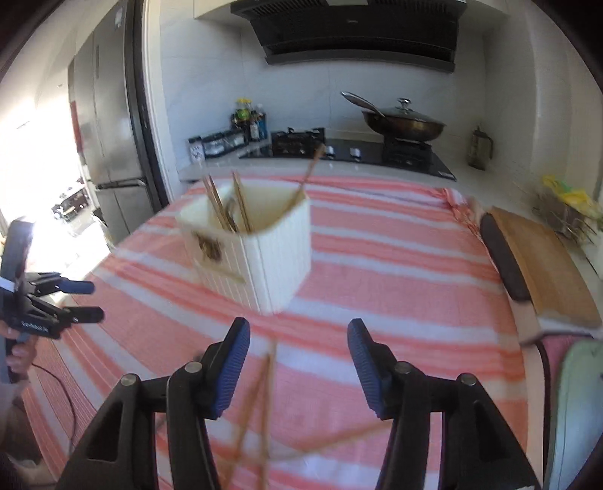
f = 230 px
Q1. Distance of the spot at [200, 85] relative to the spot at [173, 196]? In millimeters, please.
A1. Straight line: 525 millimeters.

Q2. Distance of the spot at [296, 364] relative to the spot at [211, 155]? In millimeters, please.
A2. Straight line: 889 millimeters.

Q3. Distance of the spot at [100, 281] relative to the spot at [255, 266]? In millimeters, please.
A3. Straight line: 407 millimeters.

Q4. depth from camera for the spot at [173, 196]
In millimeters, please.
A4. It's roughly 817 millimeters from the lens.

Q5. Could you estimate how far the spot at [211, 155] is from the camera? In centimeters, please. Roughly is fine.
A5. The spot at [211, 155] sits about 84 centimeters away.

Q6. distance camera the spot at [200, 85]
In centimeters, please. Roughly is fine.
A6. Estimated at 74 centimeters.

